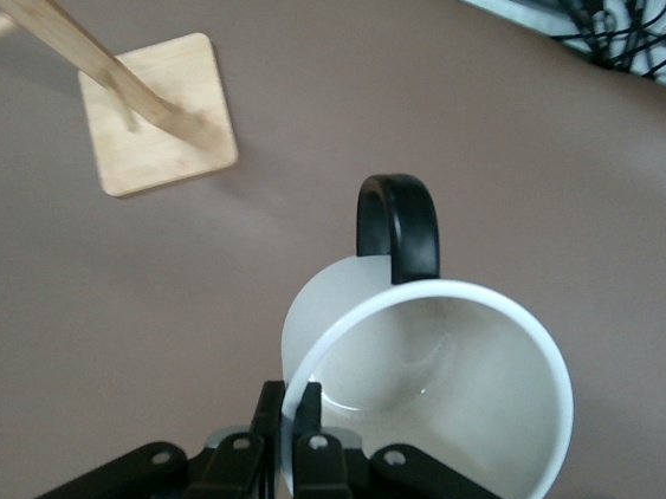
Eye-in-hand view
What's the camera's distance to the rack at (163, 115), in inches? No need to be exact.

20 inches

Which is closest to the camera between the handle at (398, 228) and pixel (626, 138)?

The handle at (398, 228)

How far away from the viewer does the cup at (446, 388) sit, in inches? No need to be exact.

8 inches

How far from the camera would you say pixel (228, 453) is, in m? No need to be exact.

0.11 meters

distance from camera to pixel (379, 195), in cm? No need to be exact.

17 centimeters

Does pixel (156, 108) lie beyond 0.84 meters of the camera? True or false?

False

